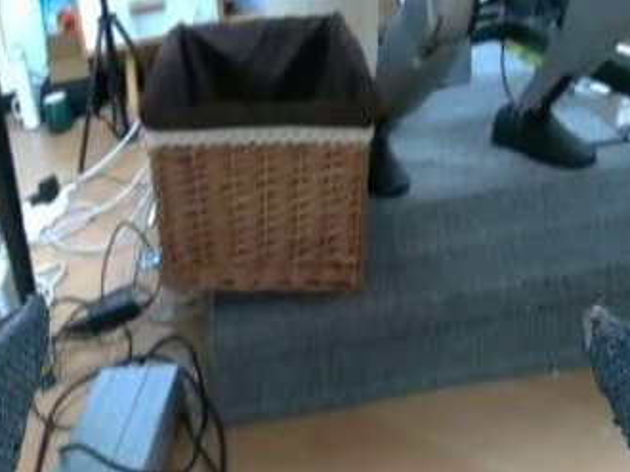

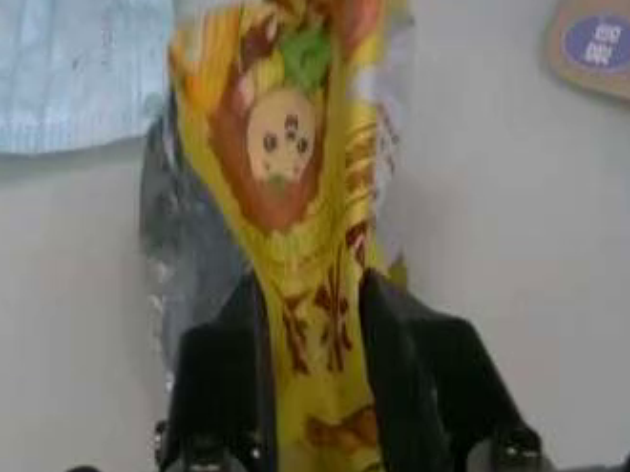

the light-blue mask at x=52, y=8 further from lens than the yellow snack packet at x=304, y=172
yes

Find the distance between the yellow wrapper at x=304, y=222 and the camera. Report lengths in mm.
128 mm

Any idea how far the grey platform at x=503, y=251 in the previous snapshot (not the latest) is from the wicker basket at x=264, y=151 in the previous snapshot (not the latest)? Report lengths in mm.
385 mm

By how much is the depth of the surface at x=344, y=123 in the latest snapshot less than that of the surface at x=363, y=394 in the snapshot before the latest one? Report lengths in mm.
778 mm

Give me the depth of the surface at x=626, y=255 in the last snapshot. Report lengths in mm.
161 mm

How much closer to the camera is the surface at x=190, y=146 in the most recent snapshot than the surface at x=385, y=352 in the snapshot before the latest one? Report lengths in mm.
756 mm

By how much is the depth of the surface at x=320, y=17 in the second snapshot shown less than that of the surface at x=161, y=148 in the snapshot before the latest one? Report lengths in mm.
680 mm

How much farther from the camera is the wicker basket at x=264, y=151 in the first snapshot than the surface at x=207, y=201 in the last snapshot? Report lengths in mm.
701 mm

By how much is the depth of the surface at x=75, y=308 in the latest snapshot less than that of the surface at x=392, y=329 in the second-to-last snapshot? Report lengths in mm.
724 mm

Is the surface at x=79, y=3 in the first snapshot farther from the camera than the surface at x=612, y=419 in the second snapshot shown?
yes

